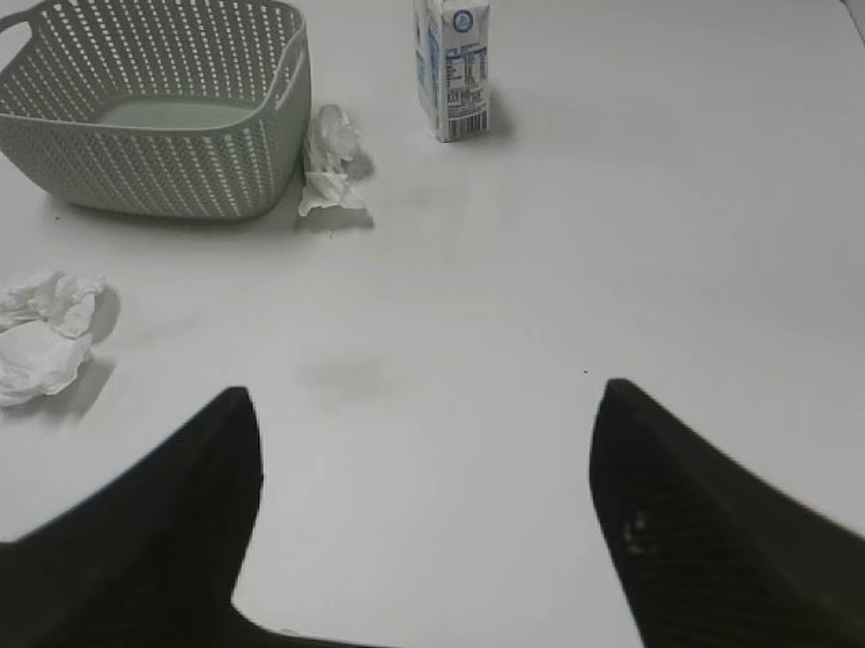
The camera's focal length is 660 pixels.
(1) How long is a straight line from the fingertips to the milk carton near (452, 27)?
[A] 1.563m
[B] 0.369m
[C] 0.760m
Solution: B
(2) In which direction and by how much should the end effector translate sideways to align with the tissue near (331, 145)?
[A] right by 0.061m
[B] left by 0.061m
Solution: B
(3) How far should the end effector advance along its axis to be level with the tissue near (331, 145)?
[A] 1.082m
[B] 0.635m
[C] 1.844m
[D] 0.373m
Solution: D
